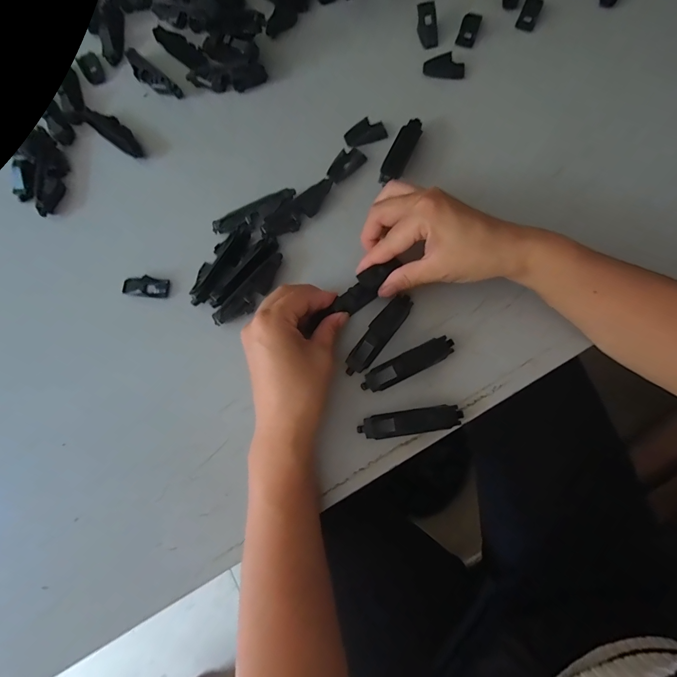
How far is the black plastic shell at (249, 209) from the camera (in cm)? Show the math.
Endpoints: (213, 231), (295, 194)
True size ≈ 8.2 cm
Apparent size = √((295 - 213)² + (231 - 194)²) = 90 px
Focal length ≈ 370 px
Distance from the camera = focal length · true size / apparent size = 370 · 8.2 / 90 = 33.7 cm
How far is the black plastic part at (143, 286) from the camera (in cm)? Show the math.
Endpoints: (123, 283), (170, 289)
True size ≈ 4.2 cm
Apparent size = √((170 - 123)² + (289 - 283)²) = 47 px
Distance from the camera = focal length · true size / apparent size = 370 · 4.2 / 47 = 33.1 cm
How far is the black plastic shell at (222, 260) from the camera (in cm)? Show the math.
Endpoints: (249, 228), (191, 299)
True size ≈ 8.2 cm
Apparent size = √((249 - 191)² + (299 - 228)²) = 92 px
Distance from the camera = focal length · true size / apparent size = 370 · 8.2 / 92 = 33.0 cm
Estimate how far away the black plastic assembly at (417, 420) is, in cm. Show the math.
Endpoints: (356, 430), (463, 414)
True size ≈ 8.6 cm
Apparent size = √((463 - 356)² + (430 - 414)²) = 108 px
Distance from the camera = focal length · true size / apparent size = 370 · 8.6 / 108 = 29.5 cm
